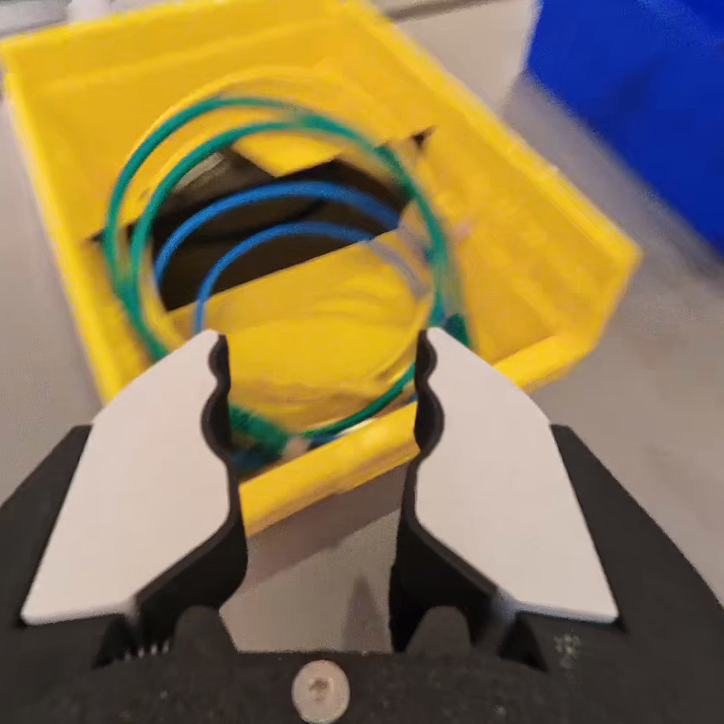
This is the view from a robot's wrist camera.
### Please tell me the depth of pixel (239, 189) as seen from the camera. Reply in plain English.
251 millimetres, roughly.

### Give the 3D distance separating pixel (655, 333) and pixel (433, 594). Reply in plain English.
I'd say 308 millimetres.

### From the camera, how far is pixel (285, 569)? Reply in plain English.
I'd estimate 222 millimetres.

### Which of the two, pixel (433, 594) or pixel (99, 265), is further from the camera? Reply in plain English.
Pixel (99, 265) is further.

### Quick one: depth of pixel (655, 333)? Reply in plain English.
Its depth is about 318 millimetres.

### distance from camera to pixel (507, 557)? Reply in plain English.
Roughly 68 millimetres from the viewpoint.

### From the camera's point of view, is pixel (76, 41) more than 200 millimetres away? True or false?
true

